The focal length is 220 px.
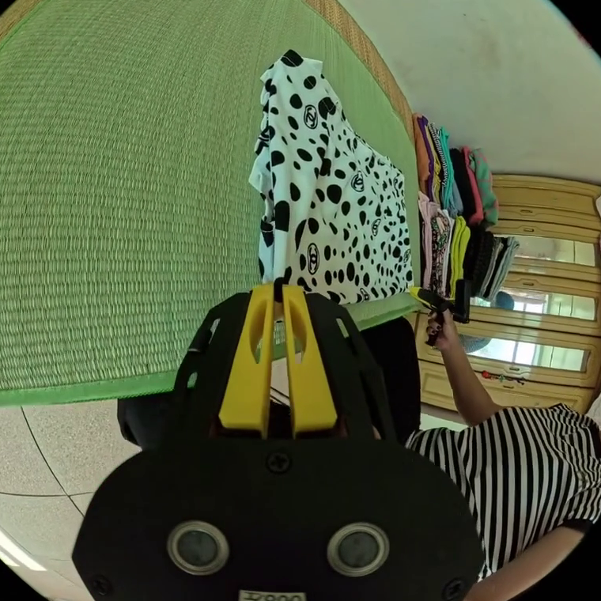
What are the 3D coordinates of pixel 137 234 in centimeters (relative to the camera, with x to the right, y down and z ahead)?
(-12.7, -5.2, 13.9)

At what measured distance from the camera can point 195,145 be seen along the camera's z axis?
0.533ft

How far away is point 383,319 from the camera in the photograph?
21.56 inches

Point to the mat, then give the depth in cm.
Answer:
(94, 185), 10.5 cm

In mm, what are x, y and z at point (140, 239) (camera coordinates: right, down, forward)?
(-125, -48, 141)

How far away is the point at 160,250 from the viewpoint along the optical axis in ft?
0.510

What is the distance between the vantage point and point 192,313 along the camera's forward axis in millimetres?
181

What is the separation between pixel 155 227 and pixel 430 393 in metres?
2.083

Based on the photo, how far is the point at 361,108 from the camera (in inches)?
15.90

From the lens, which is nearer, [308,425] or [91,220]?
[308,425]

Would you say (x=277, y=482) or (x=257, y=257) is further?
(x=257, y=257)

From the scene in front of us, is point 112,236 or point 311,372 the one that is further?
point 112,236

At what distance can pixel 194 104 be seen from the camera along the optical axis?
5.89 inches

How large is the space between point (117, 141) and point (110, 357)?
17.5 cm

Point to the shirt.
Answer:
[327, 201]

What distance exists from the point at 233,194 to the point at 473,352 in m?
2.012

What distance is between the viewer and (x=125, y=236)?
0.132 meters

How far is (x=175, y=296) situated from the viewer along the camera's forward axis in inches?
6.61

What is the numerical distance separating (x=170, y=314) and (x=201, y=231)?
3.10 inches
